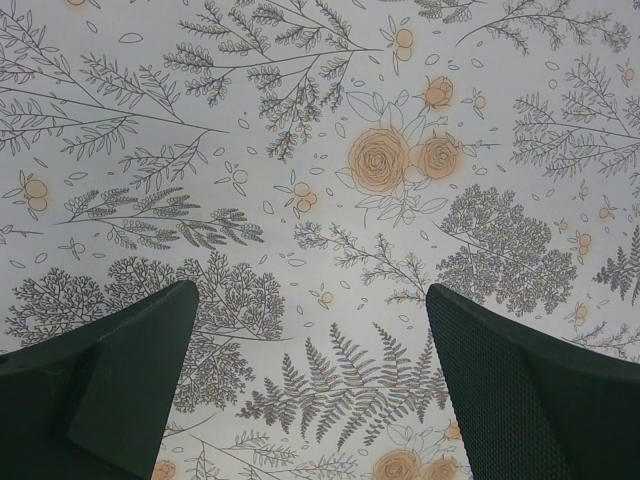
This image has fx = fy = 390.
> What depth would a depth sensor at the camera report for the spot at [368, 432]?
approximately 11.3 inches
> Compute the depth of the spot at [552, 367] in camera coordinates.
approximately 2.8 inches
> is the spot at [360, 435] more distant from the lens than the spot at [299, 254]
yes
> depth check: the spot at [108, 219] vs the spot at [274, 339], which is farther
the spot at [274, 339]
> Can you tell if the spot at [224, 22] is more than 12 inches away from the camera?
no
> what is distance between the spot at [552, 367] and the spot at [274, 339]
approximately 7.8 inches
